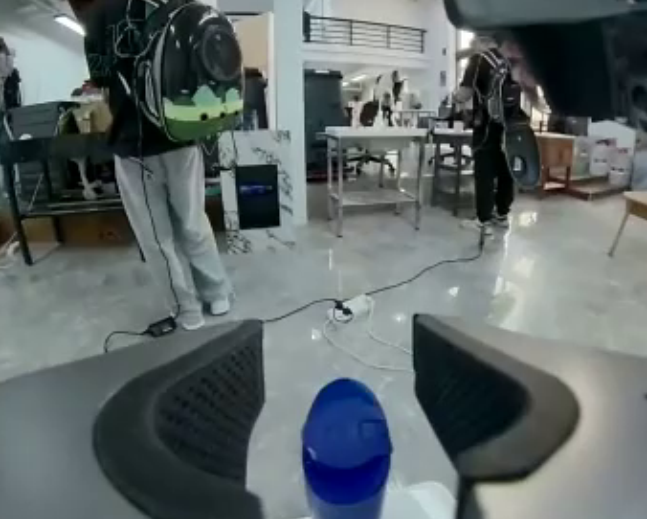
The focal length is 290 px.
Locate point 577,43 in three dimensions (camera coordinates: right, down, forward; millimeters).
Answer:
(121, -93, 81)

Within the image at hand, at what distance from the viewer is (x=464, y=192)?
261.4 centimetres

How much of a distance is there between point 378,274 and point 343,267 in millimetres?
216

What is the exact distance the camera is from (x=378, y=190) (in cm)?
241.7

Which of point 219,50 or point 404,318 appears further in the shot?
point 404,318

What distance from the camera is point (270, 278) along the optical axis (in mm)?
1657

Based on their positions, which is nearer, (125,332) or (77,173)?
(125,332)

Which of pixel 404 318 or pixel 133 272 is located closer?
pixel 404 318

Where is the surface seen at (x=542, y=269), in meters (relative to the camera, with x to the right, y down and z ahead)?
(1.377, 0.127, 1.589)

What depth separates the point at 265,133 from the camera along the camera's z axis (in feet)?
5.312

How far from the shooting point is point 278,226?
1.910 m

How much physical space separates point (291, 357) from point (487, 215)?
1843 millimetres

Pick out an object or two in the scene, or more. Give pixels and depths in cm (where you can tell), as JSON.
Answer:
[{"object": "bottle", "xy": [345, 470]}, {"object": "backpack", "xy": [196, 73], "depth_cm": 68.3}]

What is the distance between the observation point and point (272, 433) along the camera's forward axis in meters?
0.865

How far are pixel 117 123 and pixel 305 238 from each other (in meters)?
1.484

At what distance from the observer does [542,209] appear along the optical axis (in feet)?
8.245

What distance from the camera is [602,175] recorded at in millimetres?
3117

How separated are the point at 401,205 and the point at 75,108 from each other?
120.72 inches
